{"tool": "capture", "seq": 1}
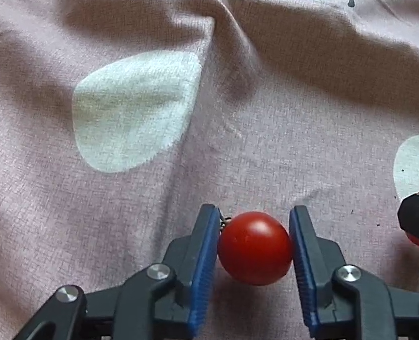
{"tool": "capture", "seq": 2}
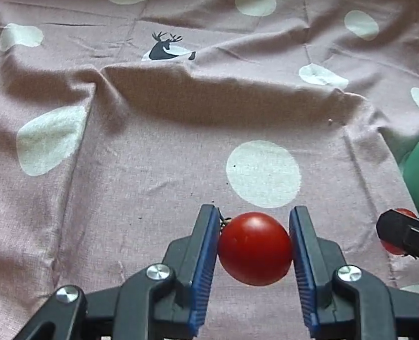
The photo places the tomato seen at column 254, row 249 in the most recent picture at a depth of 10.6 cm.
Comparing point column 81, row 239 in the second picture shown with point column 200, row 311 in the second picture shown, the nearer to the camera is point column 200, row 311 in the second picture shown.
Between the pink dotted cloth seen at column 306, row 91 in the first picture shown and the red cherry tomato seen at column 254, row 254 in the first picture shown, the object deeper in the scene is the pink dotted cloth.
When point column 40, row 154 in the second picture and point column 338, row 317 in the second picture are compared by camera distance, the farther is point column 40, row 154 in the second picture.
